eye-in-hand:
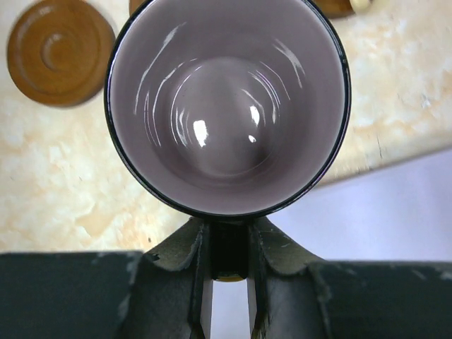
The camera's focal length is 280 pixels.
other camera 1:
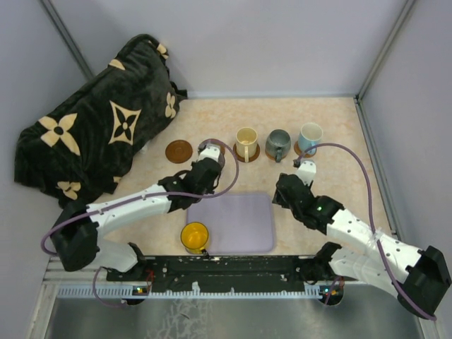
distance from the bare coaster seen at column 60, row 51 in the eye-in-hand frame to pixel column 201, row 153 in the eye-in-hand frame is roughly 22.3 cm
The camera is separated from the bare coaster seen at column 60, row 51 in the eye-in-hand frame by 26.9 cm.
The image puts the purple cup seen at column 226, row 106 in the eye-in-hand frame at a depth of 14.3 cm.
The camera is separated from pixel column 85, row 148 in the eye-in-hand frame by 27.1 cm.
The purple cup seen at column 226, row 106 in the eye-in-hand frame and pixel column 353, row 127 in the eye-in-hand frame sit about 15.2 cm from each other.
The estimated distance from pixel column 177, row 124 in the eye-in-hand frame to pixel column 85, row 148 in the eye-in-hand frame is 17.4 cm.
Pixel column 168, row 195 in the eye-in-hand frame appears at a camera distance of 10.2 cm.
